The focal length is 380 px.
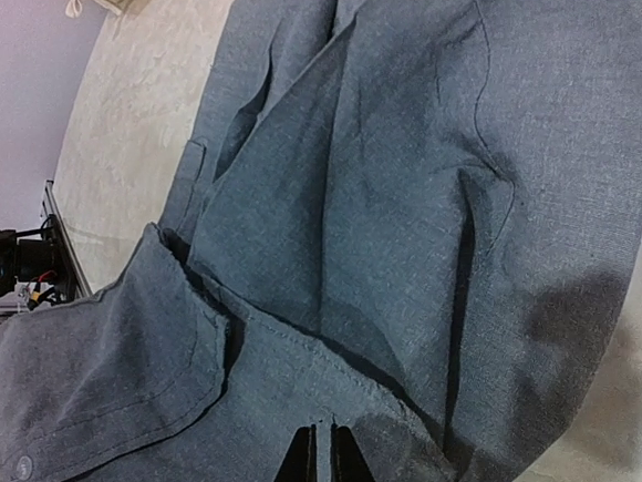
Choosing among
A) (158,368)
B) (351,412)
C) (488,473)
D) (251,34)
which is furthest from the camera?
(251,34)

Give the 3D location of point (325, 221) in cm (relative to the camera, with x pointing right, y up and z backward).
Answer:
(0.2, 0.8, -15.5)

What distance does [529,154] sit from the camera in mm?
107

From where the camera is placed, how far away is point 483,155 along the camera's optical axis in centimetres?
11.8

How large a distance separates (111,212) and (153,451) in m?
0.266

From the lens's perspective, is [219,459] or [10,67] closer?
[219,459]

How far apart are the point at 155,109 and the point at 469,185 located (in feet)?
0.926

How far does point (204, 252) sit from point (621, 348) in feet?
0.604

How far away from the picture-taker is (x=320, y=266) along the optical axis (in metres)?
0.157

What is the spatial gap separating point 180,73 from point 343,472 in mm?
304

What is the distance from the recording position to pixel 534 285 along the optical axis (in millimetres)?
105

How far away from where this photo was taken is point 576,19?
0.320 ft

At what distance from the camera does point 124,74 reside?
0.364 metres

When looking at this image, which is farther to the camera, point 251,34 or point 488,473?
point 251,34

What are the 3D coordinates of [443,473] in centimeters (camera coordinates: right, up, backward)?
(4.4, -8.3, -11.2)

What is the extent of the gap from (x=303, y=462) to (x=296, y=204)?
104 mm

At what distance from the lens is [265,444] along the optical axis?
155mm

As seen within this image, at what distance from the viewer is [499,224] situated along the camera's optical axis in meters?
0.114

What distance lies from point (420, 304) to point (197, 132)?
185mm

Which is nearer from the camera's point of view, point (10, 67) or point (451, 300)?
point (451, 300)

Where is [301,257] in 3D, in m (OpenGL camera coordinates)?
(-0.008, -0.007, -0.157)

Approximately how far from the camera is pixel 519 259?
4.27 inches

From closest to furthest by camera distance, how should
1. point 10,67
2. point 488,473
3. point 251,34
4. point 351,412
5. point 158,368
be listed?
point 488,473 < point 351,412 < point 158,368 < point 251,34 < point 10,67
